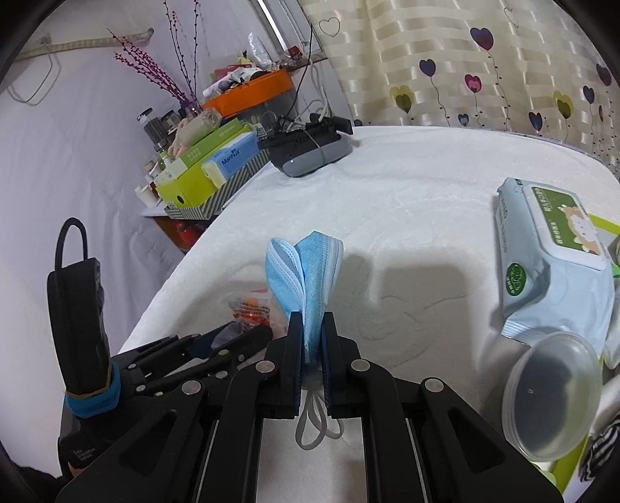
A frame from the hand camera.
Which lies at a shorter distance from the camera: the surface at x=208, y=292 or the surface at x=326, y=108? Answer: the surface at x=208, y=292
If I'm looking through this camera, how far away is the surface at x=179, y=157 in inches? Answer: about 17.1in
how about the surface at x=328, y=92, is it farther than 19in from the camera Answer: yes
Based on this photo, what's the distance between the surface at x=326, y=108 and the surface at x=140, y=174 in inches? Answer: about 32.5in
